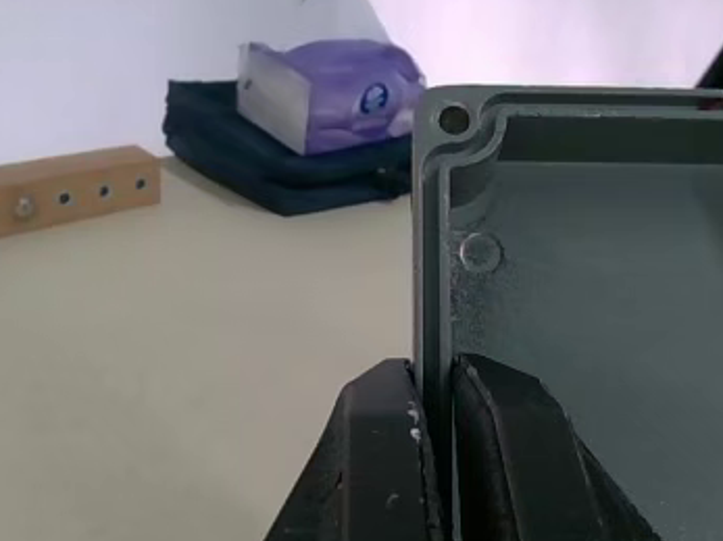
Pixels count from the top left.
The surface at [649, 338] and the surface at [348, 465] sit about 0.058 metres from each other.
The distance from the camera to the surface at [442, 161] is 0.108 metres.
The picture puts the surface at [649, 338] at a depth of 0.111 metres.
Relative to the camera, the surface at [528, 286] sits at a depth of 0.113 metres.
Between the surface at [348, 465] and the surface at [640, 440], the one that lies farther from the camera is the surface at [640, 440].
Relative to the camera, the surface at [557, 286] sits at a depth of 0.113 metres.
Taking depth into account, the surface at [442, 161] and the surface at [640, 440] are 0.044 metres apart.
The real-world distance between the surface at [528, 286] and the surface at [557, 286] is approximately 0.004 metres.
